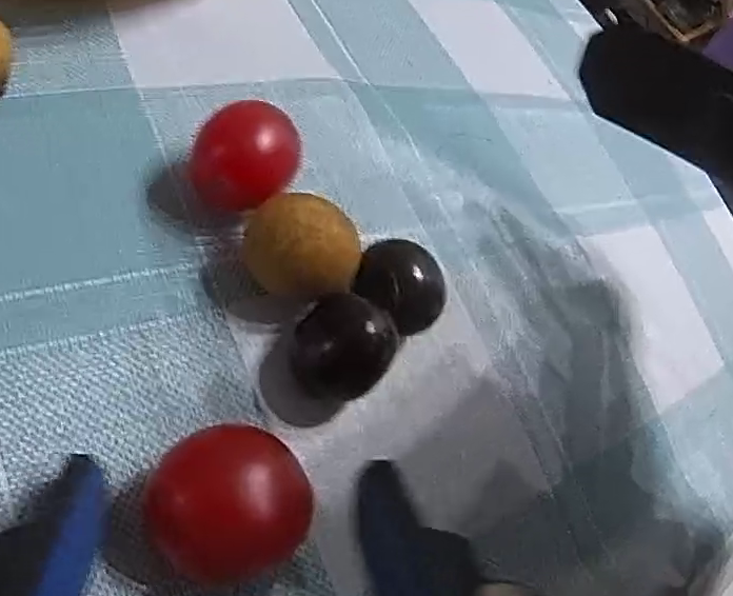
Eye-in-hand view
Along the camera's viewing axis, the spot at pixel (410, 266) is 18 centimetres out.
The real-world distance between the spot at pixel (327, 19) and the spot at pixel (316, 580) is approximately 23 centimetres.
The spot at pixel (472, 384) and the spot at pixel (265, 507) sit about 10 centimetres from each other.
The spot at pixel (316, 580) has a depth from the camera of 15 centimetres.
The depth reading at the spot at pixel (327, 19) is 27 centimetres.
